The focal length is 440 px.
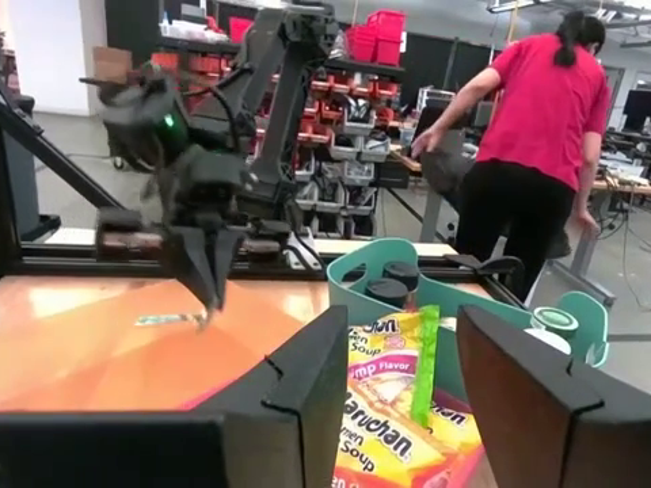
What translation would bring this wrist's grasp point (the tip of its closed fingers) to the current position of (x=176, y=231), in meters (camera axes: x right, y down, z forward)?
(-0.154, -0.031, 0.303)

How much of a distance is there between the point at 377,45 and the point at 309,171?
698 millimetres

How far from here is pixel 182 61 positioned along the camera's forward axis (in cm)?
232.5

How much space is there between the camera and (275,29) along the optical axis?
577 mm

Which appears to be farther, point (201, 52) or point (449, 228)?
point (449, 228)

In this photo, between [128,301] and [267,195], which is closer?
[128,301]

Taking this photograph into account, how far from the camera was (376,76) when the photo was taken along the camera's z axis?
214.8cm

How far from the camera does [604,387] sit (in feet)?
0.199

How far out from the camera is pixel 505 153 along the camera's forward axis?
1434 millimetres

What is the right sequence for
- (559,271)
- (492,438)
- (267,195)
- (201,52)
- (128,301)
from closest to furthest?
(492,438), (128,301), (267,195), (201,52), (559,271)

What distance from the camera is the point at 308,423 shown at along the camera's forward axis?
0.062 meters

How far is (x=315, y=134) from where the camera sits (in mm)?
2146

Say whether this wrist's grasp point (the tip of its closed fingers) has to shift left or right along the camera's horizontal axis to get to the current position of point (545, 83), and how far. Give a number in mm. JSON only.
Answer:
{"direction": "right", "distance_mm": 697}

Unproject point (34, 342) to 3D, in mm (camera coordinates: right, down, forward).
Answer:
(-275, 93, 433)

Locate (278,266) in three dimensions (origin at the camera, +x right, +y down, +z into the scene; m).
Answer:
(-0.073, 0.036, 0.705)

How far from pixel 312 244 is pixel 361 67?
159.1cm

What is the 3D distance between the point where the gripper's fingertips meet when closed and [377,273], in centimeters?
44.5

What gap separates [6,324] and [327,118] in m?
1.815

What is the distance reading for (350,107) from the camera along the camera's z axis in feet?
6.998

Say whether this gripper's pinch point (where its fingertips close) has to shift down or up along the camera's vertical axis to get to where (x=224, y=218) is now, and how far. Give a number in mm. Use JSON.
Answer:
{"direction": "up", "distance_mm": 44}

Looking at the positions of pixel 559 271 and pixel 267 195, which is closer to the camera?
pixel 267 195

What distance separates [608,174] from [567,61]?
1.501m

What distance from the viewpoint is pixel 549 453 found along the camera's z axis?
61 mm

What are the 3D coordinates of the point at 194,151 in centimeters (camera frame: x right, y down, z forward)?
(-13.1, -9.4, 45.2)

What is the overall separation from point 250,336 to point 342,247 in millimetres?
341

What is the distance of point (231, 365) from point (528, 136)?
128.4 cm

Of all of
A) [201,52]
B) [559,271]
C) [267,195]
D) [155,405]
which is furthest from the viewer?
[559,271]
